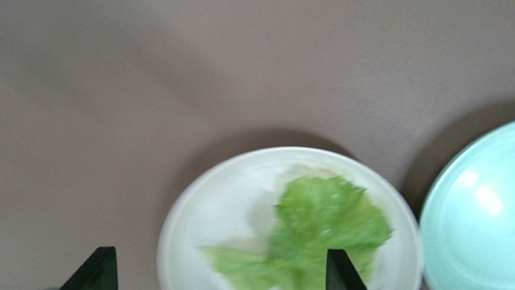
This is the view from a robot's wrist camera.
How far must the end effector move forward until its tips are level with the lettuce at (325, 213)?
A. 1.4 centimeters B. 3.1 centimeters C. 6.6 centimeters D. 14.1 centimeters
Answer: D.
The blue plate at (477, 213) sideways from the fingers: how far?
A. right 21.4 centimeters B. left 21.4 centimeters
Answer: A.
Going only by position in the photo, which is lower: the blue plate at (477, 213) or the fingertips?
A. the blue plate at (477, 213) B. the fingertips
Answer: B.
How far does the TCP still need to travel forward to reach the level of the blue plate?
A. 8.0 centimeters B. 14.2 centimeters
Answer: B.
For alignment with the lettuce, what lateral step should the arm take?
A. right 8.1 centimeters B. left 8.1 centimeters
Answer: A.
